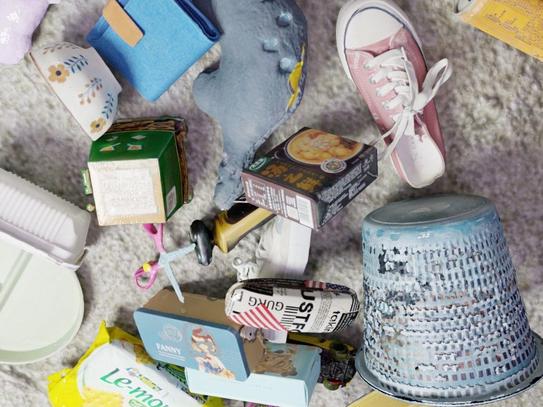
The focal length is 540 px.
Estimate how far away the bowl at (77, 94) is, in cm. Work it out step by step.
Endpoints: (45, 44), (109, 128)
Actual span ≈ 11.7 cm
Apparent span = √((109 - 45)² + (128 - 44)²) = 106 px
Depth = focal length · actual span / apparent span = 540 · 11.7 / 106 = 59.6 cm
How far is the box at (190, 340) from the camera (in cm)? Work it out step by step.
Endpoints: (133, 314), (262, 347)
Actual span ≈ 17.7 cm
Apparent span = √((262 - 133)² + (347 - 314)²) = 133 px
Depth = focal length · actual span / apparent span = 540 · 17.7 / 133 = 71.9 cm
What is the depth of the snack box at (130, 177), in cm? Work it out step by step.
Endpoints: (82, 172), (187, 172)
Actual span ≈ 12.4 cm
Apparent span = 187 - 82 = 105 px
Depth = focal length · actual span / apparent span = 540 · 12.4 / 105 = 63.8 cm
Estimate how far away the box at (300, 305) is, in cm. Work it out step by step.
Endpoints: (225, 301), (359, 309)
Actual span ≈ 15.9 cm
Apparent span = √((359 - 225)² + (309 - 301)²) = 134 px
Depth = focal length · actual span / apparent span = 540 · 15.9 / 134 = 64.1 cm
